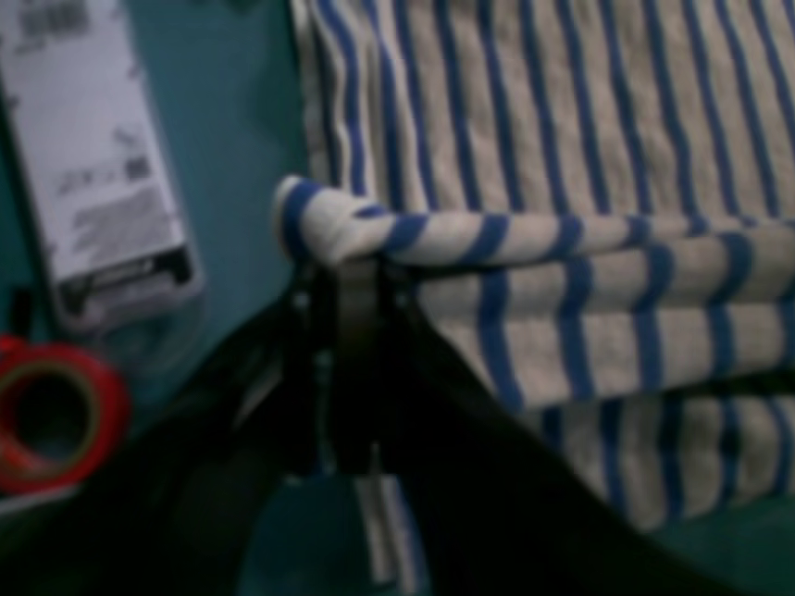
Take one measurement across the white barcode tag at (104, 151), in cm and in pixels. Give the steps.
Real size ≈ 4.9 cm
Opposite edges: (22, 172), (160, 138)
Size in pixels = √((160 - 22)² + (172 - 138)²) = 142 px
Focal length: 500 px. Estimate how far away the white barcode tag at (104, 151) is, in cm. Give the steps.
Depth = focal length · real size / size in pixels = 500 · 4.9 / 142 = 17.3 cm
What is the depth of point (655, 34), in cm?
21.1
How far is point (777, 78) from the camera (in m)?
0.211
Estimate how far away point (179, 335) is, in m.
0.187
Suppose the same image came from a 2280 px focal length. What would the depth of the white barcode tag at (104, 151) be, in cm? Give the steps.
Depth = focal length · real size / size in pixels = 2280 · 4.9 / 142 = 78.7 cm
